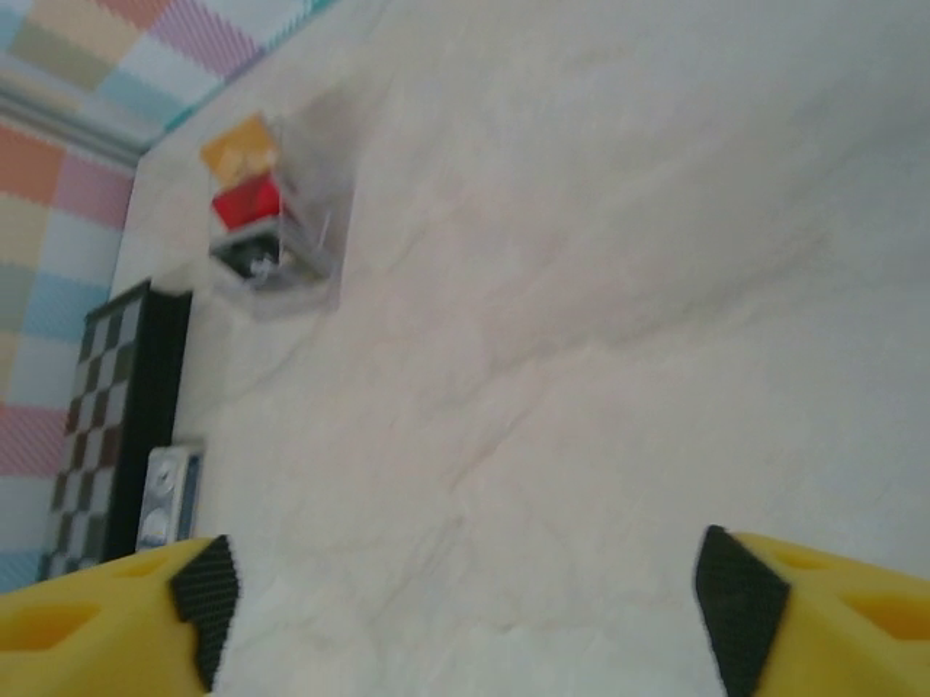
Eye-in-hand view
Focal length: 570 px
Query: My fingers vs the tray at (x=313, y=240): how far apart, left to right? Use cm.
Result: 11cm left.
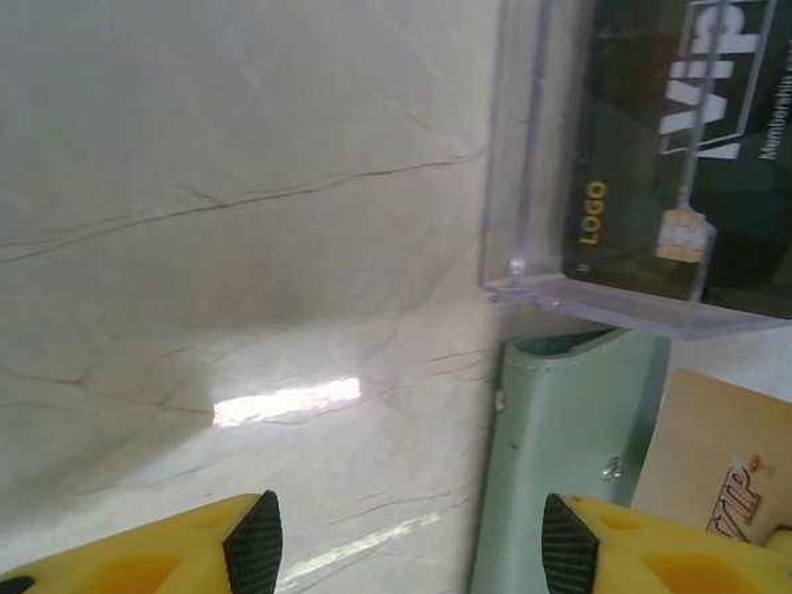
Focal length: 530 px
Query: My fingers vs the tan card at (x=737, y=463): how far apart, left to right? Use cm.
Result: 9cm right.
